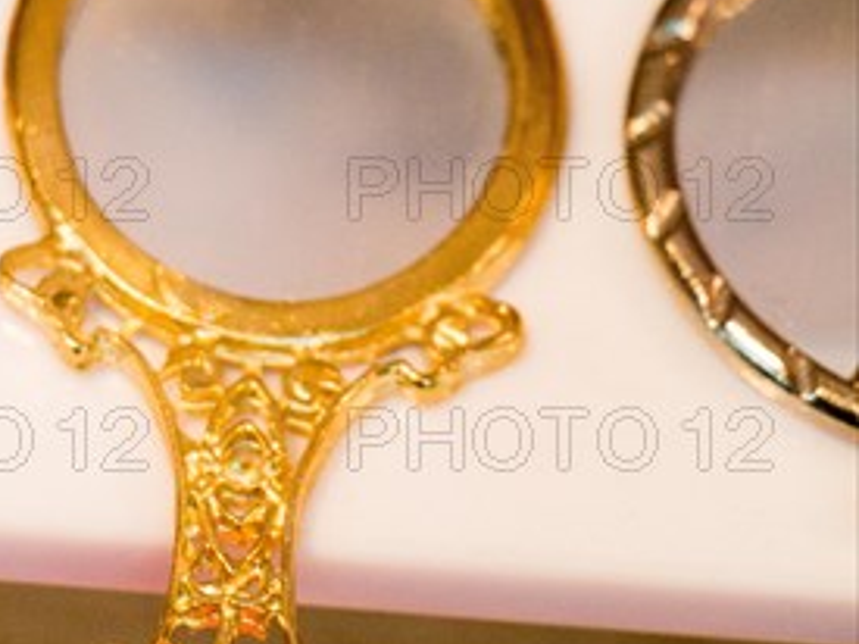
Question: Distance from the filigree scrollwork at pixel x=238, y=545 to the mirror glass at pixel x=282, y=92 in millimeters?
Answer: 56

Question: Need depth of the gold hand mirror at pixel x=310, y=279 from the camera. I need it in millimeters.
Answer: 328

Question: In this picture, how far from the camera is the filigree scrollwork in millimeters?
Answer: 311

